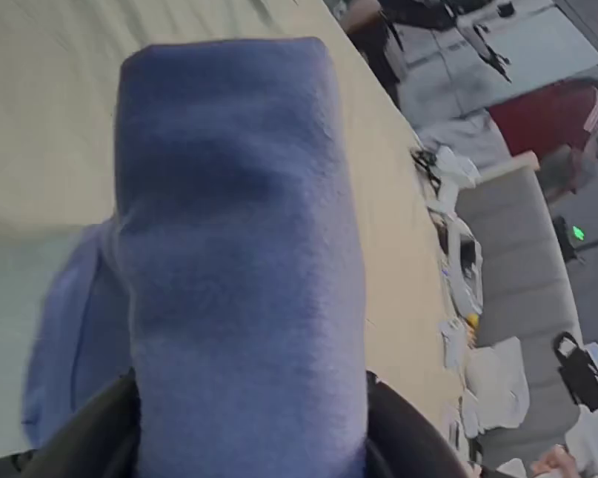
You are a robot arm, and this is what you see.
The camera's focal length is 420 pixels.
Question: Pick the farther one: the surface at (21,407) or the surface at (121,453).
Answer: surface at (21,407)

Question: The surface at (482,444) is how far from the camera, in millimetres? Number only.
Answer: 1124

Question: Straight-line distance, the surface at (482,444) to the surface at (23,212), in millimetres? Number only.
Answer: 1331

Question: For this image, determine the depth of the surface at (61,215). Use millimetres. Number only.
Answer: 235

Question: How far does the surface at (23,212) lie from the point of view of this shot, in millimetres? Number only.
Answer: 212

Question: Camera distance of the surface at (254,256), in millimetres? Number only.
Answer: 78

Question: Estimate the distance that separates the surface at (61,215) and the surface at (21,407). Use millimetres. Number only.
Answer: 121

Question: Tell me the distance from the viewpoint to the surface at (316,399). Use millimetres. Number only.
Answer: 74

